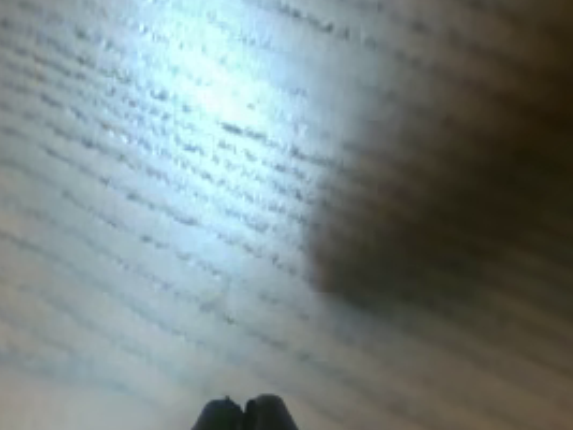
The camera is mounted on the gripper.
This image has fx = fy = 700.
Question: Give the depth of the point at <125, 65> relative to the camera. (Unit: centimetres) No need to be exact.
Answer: 9

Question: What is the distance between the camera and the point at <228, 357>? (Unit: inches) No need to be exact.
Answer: 5

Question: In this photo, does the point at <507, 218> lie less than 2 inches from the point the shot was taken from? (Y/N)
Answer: N.

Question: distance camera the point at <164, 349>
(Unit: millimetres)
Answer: 125

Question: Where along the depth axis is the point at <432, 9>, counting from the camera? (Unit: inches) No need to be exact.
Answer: 3

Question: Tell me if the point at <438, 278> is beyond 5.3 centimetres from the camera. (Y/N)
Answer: Y.

